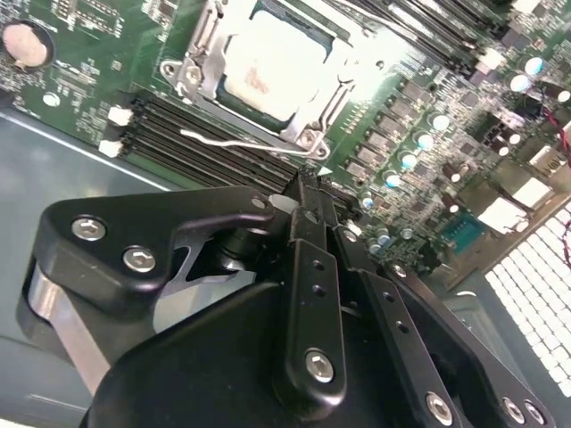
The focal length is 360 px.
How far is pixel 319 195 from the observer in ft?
0.476

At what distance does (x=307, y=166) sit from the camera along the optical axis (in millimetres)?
214

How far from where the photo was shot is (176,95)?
19.2 centimetres

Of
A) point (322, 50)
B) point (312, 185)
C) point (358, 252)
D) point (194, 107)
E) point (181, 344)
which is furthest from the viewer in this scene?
point (194, 107)

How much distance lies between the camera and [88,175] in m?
0.205

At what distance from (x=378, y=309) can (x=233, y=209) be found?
1.87 inches

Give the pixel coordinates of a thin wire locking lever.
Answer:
[227,144]

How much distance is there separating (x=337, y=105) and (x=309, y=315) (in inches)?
5.57

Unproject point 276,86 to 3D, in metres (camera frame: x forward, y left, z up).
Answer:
(0.181, 0.004, 0.064)

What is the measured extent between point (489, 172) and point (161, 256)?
8.18 inches

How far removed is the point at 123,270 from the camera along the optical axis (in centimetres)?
6.6

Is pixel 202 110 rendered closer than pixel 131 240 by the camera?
No

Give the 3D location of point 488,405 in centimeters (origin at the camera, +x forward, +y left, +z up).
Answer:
(7.7, -4.5, -4.3)

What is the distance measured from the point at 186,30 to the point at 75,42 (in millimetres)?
57

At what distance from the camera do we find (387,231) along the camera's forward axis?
0.239 m

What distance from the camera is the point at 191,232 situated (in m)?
0.088

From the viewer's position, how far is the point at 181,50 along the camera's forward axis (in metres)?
0.179

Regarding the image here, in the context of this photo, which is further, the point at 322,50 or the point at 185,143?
the point at 185,143
